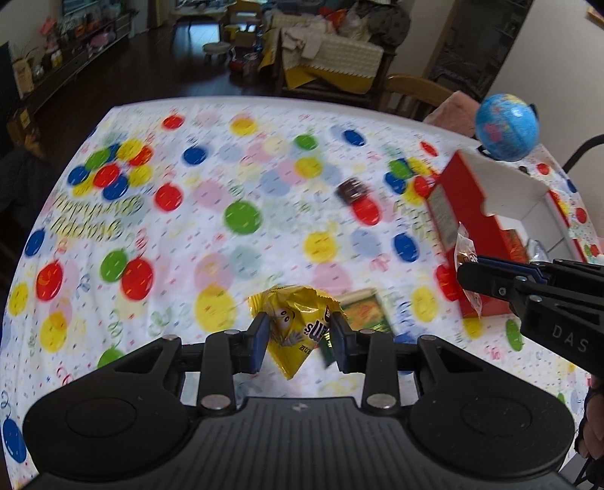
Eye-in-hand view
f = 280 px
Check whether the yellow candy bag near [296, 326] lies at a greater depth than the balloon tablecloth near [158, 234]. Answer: nope
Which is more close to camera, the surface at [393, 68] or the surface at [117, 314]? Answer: the surface at [117, 314]
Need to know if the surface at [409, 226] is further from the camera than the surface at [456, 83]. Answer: nope
